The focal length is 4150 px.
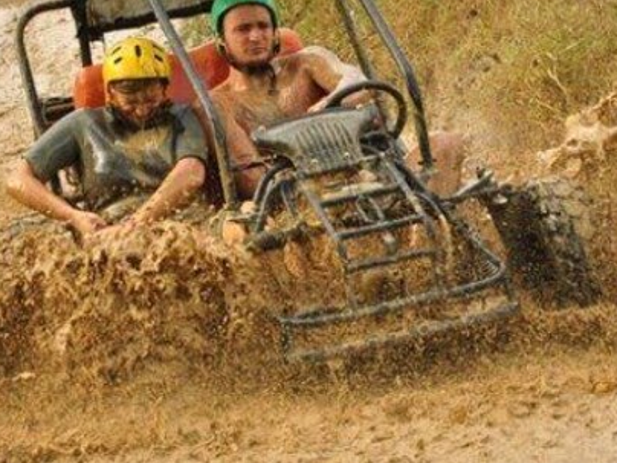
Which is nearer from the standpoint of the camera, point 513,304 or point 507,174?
point 513,304

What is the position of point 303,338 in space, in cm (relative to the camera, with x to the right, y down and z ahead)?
(-2, 36, 1395)

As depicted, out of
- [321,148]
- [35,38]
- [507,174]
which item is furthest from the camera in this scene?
[35,38]

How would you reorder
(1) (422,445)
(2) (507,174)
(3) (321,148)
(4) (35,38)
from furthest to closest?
(4) (35,38) → (2) (507,174) → (3) (321,148) → (1) (422,445)

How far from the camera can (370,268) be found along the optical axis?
13.4m

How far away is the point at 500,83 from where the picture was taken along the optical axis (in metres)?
18.5

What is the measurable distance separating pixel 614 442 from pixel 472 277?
1.84 metres

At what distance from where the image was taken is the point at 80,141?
15990 millimetres

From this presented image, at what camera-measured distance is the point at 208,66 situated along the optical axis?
16.9 m

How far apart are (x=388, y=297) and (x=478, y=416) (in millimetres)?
964

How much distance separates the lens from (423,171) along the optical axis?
14761 millimetres

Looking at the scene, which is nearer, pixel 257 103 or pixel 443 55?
pixel 257 103

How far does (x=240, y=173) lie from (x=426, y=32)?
4.96m

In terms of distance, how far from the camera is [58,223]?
15737 mm

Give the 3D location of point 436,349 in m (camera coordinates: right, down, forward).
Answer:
(0.42, 0.39, 13.78)

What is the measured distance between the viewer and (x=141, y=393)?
1380cm

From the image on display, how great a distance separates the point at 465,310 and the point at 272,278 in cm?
68

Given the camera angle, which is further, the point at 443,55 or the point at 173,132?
the point at 443,55

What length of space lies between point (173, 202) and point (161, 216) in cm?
9

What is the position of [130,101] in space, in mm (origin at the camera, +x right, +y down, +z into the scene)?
(-672, -490, 15666)

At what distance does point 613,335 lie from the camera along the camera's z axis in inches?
550

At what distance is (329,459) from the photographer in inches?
492

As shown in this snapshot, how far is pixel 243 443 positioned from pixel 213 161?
2.98 metres
